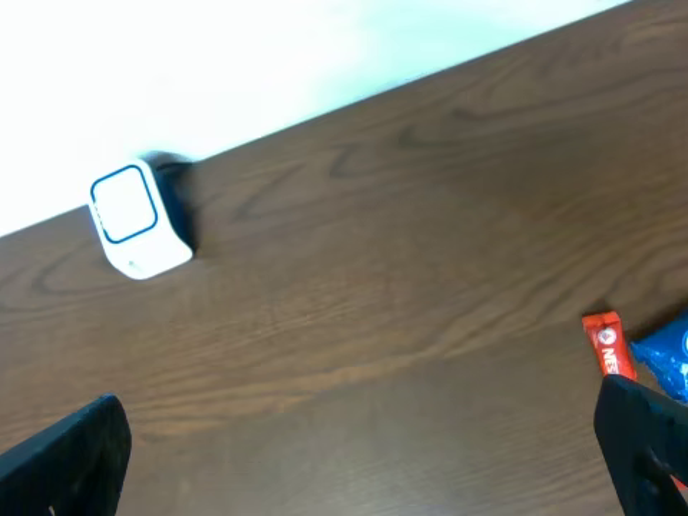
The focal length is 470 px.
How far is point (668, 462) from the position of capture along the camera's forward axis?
0.074 m

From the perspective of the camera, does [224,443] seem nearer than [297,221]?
Yes

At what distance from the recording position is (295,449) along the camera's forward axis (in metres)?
0.483

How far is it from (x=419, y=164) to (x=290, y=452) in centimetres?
35.9

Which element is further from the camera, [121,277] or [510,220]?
[121,277]

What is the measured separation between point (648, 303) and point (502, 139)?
239mm

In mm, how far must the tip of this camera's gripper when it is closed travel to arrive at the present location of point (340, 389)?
412

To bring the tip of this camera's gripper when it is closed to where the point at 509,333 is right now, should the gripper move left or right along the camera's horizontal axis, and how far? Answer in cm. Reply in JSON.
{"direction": "right", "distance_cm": 16.8}

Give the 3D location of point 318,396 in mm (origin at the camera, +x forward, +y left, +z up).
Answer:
(497, 27, -147)

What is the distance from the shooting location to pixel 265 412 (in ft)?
1.653

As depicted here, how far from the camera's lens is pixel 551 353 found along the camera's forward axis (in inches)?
17.94

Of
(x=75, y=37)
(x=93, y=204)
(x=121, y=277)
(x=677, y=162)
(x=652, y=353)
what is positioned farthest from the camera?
(x=121, y=277)

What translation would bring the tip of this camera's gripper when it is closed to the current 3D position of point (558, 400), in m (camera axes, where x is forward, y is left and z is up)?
(0.344, -0.203, -0.101)

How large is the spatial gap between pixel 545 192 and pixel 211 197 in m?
0.418

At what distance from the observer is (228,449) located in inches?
19.68

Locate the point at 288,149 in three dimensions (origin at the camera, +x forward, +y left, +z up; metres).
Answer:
(0.621, 0.073, 0.145)

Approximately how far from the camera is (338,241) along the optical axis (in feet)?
1.824

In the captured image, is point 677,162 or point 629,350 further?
point 677,162

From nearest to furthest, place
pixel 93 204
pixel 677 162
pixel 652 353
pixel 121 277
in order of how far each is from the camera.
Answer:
pixel 652 353 < pixel 677 162 < pixel 93 204 < pixel 121 277

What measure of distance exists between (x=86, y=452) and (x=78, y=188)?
2.165 ft

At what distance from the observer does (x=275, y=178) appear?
0.610 m

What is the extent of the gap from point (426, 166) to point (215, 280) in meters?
0.294

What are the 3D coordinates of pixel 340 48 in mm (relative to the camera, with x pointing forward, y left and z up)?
(533, 4, 242)

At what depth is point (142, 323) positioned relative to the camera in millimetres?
581

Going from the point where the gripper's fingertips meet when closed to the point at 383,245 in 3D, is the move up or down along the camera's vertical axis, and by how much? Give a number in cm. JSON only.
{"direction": "up", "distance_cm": 4.9}

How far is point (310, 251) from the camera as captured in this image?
0.560m

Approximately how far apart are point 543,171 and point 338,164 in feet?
0.804
